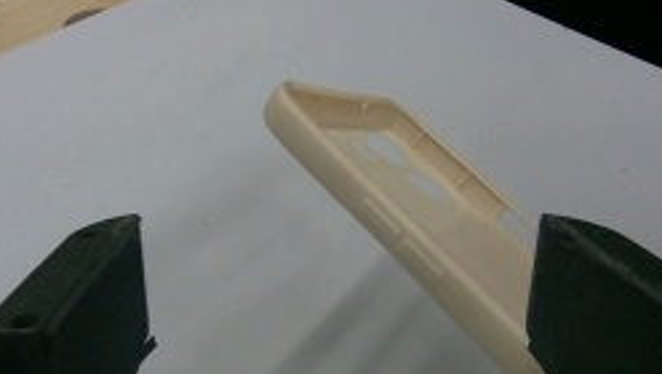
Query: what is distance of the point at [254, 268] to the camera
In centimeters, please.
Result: 27.3
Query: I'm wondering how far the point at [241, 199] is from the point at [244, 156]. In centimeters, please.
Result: 3.2
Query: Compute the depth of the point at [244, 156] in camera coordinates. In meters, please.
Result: 0.324
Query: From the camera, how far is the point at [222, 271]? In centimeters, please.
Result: 26.9
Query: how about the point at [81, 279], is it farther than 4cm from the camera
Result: Yes.
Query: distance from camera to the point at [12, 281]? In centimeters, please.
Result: 24.7
